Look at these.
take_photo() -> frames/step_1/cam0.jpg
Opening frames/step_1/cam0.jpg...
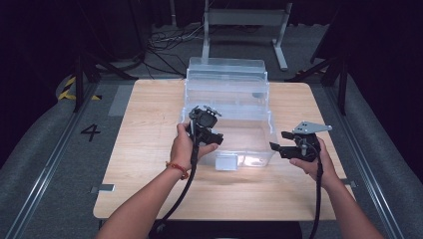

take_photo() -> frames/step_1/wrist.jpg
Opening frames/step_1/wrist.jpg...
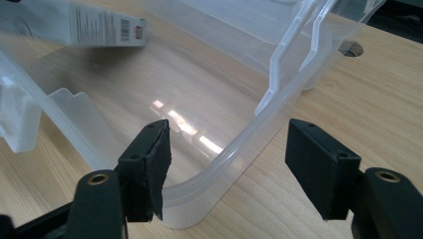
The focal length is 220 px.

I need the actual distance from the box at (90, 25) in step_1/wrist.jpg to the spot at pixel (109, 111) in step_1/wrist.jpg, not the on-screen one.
9.9 cm

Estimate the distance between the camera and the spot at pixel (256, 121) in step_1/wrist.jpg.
11.8 cm

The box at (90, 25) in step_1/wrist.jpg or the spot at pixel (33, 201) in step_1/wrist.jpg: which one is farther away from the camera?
the box at (90, 25) in step_1/wrist.jpg

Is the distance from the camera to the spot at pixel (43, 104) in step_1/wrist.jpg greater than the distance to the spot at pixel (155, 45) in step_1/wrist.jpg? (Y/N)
N

